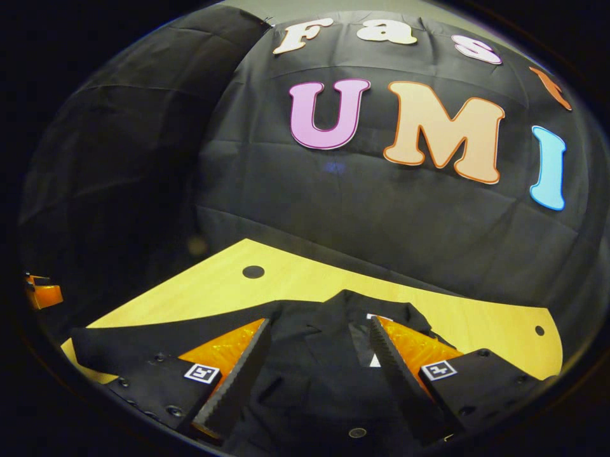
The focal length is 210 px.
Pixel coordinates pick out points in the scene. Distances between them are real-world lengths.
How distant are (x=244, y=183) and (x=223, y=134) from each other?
0.329 meters

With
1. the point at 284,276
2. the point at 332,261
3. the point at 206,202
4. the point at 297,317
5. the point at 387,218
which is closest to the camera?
the point at 297,317

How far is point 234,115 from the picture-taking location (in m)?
0.822

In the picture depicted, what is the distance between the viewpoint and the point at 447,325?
0.315 m

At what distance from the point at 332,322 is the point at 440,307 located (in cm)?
27.0

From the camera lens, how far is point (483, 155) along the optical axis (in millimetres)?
388

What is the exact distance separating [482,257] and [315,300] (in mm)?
506

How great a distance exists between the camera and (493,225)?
41.2 centimetres

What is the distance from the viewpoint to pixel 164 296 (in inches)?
12.70

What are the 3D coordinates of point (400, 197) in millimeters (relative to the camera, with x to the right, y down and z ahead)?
(273, -107, 555)

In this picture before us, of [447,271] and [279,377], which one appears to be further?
[447,271]

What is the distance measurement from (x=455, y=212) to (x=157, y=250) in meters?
1.311

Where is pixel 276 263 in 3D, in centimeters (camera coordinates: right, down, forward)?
(-7.0, 9.5, 49.9)

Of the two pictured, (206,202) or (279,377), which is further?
(206,202)

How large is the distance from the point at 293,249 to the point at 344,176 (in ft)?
1.217

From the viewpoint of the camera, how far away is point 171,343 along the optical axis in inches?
8.76

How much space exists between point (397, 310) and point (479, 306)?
10.83 inches

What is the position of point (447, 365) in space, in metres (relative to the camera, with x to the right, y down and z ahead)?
(0.060, 0.065, 0.054)

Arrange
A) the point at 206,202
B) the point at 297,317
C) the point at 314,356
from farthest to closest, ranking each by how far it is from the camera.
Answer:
the point at 206,202 > the point at 297,317 > the point at 314,356

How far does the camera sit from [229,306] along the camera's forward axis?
0.338m

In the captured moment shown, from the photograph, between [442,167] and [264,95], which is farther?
[264,95]

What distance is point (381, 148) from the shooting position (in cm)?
54.9

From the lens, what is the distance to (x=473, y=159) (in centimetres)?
41.1
